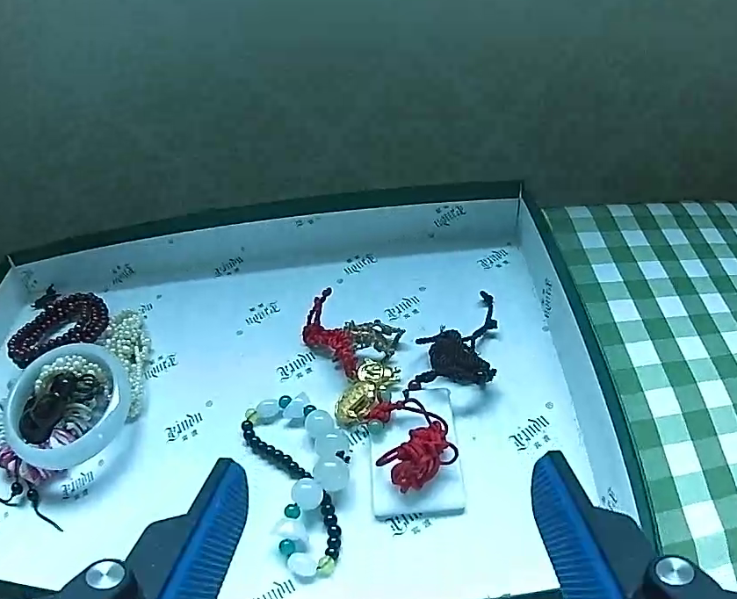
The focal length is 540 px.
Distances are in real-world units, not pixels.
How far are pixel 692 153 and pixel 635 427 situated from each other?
380 millimetres

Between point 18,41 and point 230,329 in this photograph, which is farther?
point 18,41

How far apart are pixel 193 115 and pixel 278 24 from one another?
10.9 cm

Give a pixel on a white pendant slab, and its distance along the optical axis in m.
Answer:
(441, 492), 0.189 m

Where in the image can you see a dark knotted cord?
(459, 357)

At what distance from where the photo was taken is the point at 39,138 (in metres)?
0.429

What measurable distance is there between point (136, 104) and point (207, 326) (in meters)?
0.262

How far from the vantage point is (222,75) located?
409 mm

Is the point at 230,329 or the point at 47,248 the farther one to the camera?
the point at 47,248

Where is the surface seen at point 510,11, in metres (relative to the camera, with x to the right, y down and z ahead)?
(0.109, -0.229, 0.374)

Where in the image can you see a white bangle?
[68, 455]

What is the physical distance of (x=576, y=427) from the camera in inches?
8.10

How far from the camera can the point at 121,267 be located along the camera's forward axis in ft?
1.011

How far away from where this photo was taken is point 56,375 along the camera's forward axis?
22.3 cm

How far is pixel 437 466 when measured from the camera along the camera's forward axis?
7.38 inches

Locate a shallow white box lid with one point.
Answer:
[473,220]

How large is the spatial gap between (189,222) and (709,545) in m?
0.303

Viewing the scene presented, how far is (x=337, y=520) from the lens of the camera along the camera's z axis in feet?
0.610

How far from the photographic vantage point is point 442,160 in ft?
1.537

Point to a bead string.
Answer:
(310, 471)

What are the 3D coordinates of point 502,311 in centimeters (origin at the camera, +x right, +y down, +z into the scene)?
(6.5, 0.5, 25.8)

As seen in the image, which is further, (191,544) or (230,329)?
(230,329)
